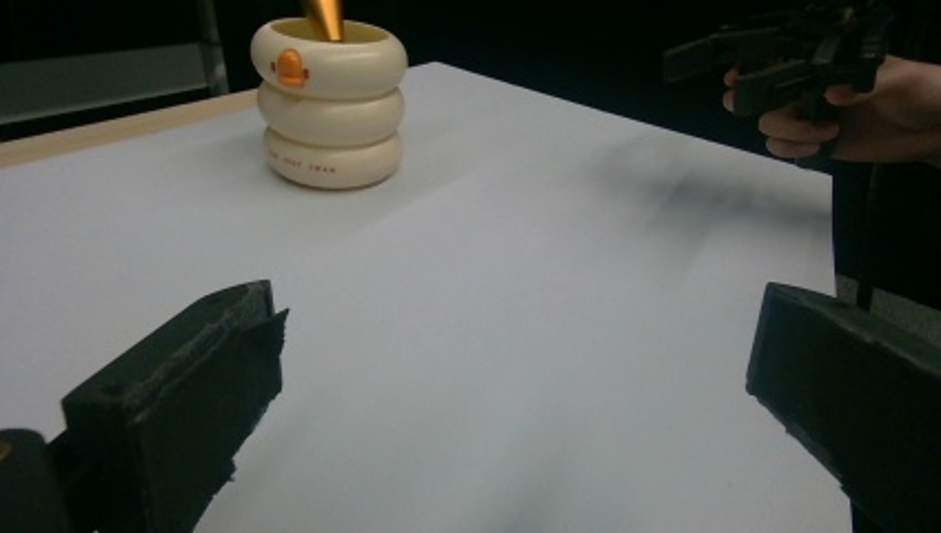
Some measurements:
Does a 60 millimeters opening suffice to grasp the cup across its width? no
